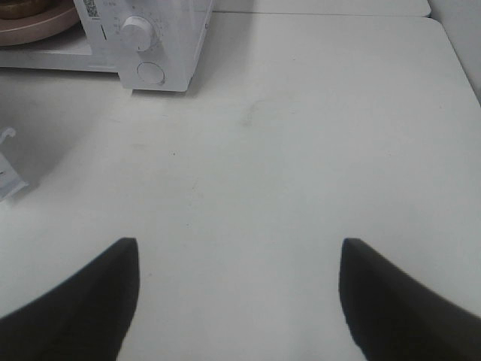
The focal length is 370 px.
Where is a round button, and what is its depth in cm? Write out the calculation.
Location: (137, 33)
Edges: (120, 34), (154, 34)
Size in pixels = 154 − 120 = 34 px
Physical size ≈ 3.9 cm
Depth = focal length × physical size ÷ size in pixels = 370 × 3.9 ÷ 34 = 42.4 cm
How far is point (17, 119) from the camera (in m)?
0.514
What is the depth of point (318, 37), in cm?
62.7
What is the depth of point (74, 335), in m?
0.074
